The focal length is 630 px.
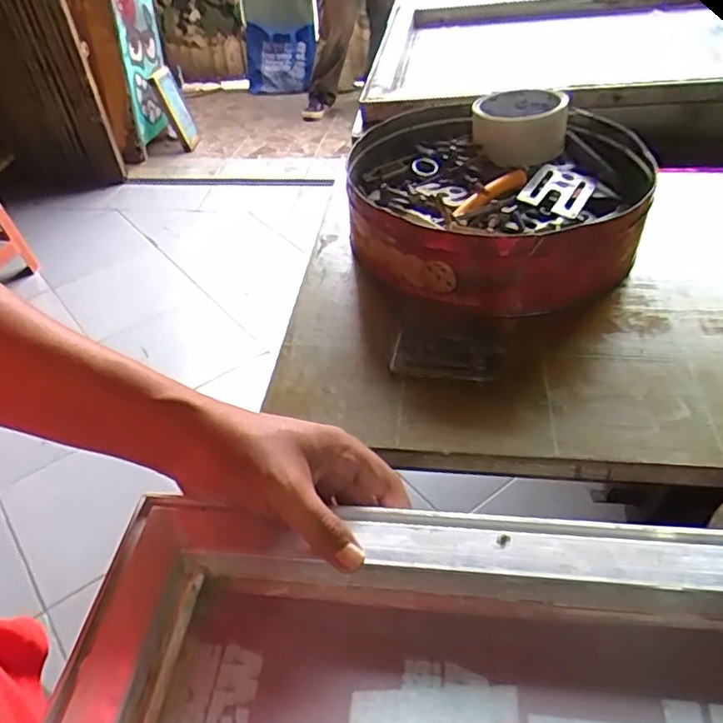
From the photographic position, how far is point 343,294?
21.28 inches

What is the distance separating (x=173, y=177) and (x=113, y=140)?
27.3 cm

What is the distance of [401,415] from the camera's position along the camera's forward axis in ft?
1.411

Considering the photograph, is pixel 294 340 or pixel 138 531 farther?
pixel 294 340

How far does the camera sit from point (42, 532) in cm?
190.3

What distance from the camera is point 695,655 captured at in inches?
11.87

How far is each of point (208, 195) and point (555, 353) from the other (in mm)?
2361

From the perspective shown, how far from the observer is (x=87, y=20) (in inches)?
93.81

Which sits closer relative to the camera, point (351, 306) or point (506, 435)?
point (506, 435)

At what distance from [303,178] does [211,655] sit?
8.511 ft

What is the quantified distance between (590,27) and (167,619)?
3.624 ft

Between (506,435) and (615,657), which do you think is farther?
(506,435)

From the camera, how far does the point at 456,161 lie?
585mm

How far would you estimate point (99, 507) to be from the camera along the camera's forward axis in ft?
6.485

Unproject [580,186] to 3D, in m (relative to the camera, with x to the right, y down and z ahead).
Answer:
(0.192, -0.153, 0.549)

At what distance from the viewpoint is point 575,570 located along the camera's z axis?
0.314 metres

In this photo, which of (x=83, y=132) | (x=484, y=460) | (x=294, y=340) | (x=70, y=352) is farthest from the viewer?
(x=83, y=132)

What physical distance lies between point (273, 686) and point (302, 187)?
2598 mm

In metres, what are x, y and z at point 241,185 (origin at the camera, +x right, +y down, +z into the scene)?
(-0.526, -0.776, 2.762)

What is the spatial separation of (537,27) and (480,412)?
917mm

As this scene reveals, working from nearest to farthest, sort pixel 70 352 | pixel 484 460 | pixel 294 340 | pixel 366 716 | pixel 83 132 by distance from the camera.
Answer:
pixel 366 716 < pixel 70 352 < pixel 484 460 < pixel 294 340 < pixel 83 132

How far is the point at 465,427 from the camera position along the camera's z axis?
41.3 cm

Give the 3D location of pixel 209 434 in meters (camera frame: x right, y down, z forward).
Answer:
(-0.078, 0.038, 0.324)
